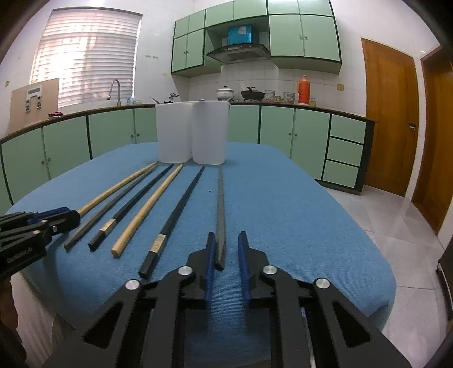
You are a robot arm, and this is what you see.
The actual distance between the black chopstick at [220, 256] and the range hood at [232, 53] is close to 240.2 centimeters.
